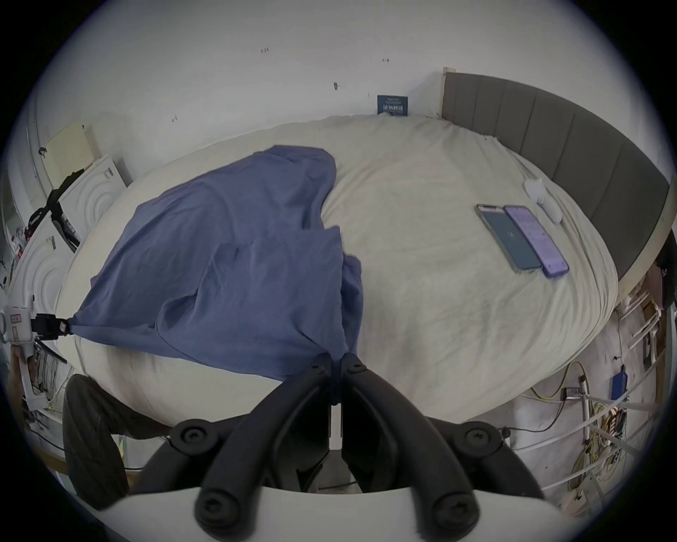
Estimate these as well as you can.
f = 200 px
> The surface at (426, 119) is it farther from camera than the surface at (406, 395)? True or false?
True
> From this vantage point, how far off is the surface at (443, 276)? (in m) Answer in a sentence.
It's roughly 0.211 metres from the lens.
> Between the surface at (486, 206) and the surface at (265, 313), which is further from where the shot was taken? Answer in a sentence.
It would be the surface at (486, 206).
> Q: distance between the surface at (406, 395) and the surface at (443, 276)? (in m) Tell me briefly.
About 0.135 metres, straight-line.
> The surface at (347, 392) is it farther from camera than the surface at (345, 150)? True or false?
False
> Find the real distance, not the image one, between the surface at (486, 206) and the surface at (426, 119). (in m) Tell me briefly.
approx 0.771 metres
